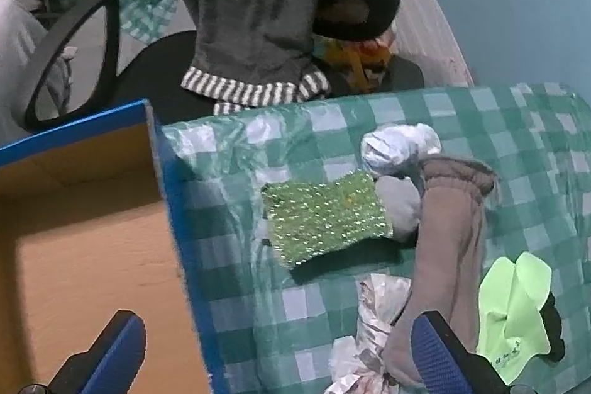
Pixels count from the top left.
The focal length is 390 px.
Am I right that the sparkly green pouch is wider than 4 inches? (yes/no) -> no
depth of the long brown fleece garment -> 11.8 inches
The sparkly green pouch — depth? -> 13.5 inches
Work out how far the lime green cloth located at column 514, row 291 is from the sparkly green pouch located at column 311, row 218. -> 8.6 inches
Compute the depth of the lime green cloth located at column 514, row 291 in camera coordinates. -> 12.8 inches
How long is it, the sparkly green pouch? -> 4.0 inches
